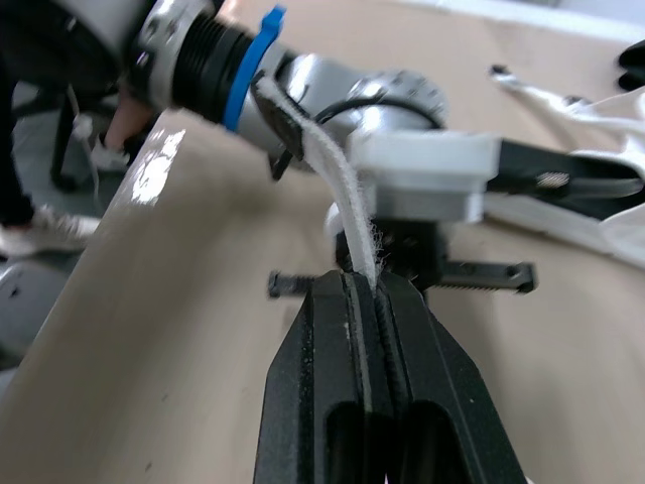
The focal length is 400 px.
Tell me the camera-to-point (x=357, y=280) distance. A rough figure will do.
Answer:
3 inches
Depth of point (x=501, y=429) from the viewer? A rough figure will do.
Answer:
2 inches
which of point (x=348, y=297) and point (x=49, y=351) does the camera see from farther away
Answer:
Point (x=49, y=351)
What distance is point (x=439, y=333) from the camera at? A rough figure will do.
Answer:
3 inches
